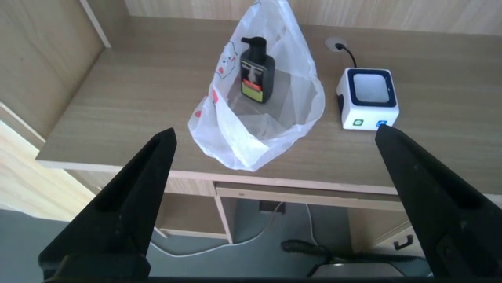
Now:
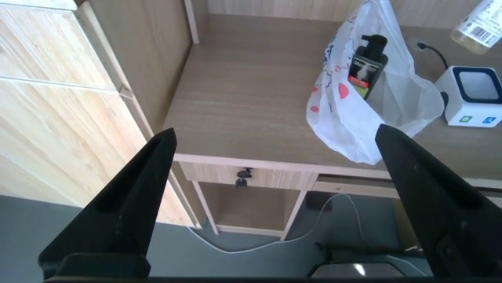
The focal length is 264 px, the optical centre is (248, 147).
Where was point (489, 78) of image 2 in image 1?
[383, 80]
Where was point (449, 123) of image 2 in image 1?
[344, 127]
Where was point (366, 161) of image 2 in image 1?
[243, 168]
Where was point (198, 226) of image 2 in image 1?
hidden
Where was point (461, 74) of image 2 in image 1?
[356, 76]
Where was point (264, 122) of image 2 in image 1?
[155, 128]
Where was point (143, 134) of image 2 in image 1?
[30, 142]
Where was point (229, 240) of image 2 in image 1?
[176, 244]
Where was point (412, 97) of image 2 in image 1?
[309, 100]
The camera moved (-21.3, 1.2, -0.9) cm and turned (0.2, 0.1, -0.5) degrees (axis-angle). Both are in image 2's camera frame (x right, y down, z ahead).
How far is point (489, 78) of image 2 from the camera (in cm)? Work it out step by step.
Match in image 1: (383, 80)
Lens distortion: small
Without the rotation = (383, 80) rotated by (-0.2, -0.1, 0.5) degrees = (383, 82)
Shift in x = 383 - 489 = -106 px
Pixels from centre = 383 - 248 = 135 px
Depth = (focal length × move right - pixels from centre × move ahead) / shift = (264 × (-21.3) - 135 × (-0.9)) / (-106) = (-5623.2 - (-121.5)) / (-106) = -5501.7 / (-106) = 51.9 cm
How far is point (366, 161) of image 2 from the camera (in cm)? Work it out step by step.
Match in image 1: (243, 168)
Lens distortion: small
Without the rotation = (243, 168) rotated by (-0.2, -0.1, 0.5) degrees = (242, 169)
Shift in x = 242 - 366 = -124 px
Pixels from centre = 242 - 248 = -6 px
Depth = (focal length × move right - pixels from centre × move ahead) / shift = (264 × (-21.3) - (-6) × (-0.9)) / (-124) = (-5623.2 - 5.4) / (-124) = -5628.6 / (-124) = 45.4 cm
